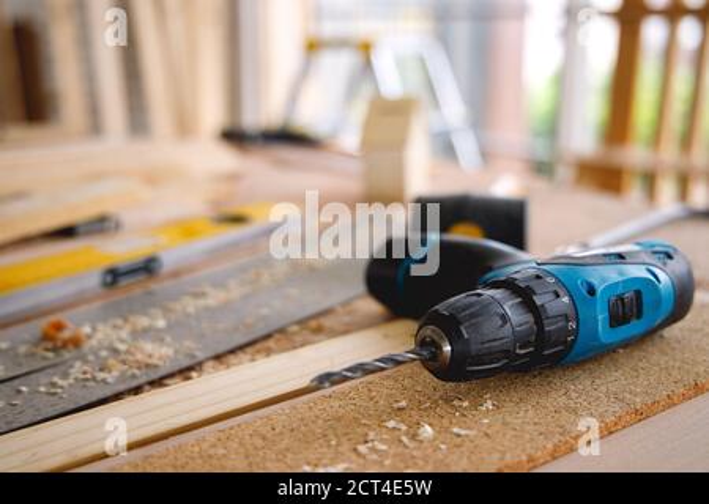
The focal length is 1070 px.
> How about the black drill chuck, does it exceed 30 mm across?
Yes
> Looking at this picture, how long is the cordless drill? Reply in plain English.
Along its longest axis, the cordless drill measures 236 mm.
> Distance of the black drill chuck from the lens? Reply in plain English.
The black drill chuck lies at roughly 605 mm from the camera.
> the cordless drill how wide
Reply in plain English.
The physical width of the cordless drill comes out to 71 mm.
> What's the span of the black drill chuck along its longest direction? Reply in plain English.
A ruler laid along the black drill chuck would read about 92 mm.
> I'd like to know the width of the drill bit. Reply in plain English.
The real width of the drill bit is roughly 7 mm.
